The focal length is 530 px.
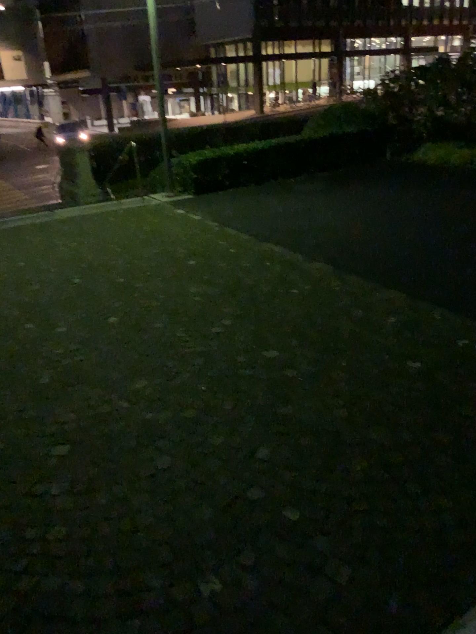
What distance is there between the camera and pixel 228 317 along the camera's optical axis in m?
4.33

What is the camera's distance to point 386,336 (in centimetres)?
380

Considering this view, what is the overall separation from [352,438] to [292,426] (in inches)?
13.1

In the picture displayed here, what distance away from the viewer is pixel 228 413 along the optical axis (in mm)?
3096

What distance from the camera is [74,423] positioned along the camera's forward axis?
3.08 m

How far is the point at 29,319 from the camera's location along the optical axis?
457 cm

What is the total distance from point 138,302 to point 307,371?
1940 millimetres

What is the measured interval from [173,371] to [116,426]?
66cm

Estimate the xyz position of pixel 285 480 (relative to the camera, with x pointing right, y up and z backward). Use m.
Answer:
(0.23, -0.81, -2.52)

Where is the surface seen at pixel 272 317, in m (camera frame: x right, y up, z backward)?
(0.29, -0.06, -4.27)

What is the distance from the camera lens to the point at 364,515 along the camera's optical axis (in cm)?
229

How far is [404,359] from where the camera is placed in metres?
3.50

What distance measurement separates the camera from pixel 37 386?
11.5 feet

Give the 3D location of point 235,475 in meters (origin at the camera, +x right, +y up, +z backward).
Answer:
(-0.01, -0.81, -2.58)

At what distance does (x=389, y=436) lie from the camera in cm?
276

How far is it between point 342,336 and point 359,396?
796mm

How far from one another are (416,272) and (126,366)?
2827 millimetres
